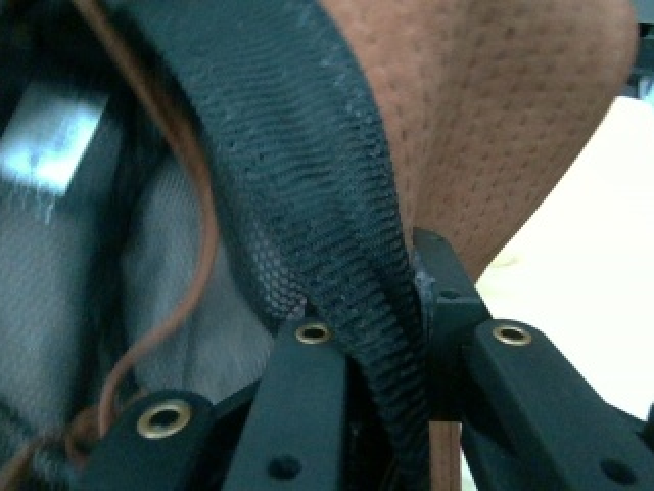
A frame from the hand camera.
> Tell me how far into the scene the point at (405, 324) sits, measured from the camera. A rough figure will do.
8 centimeters
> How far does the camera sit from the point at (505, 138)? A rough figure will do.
11 centimeters
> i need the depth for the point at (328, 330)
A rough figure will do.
8 centimeters
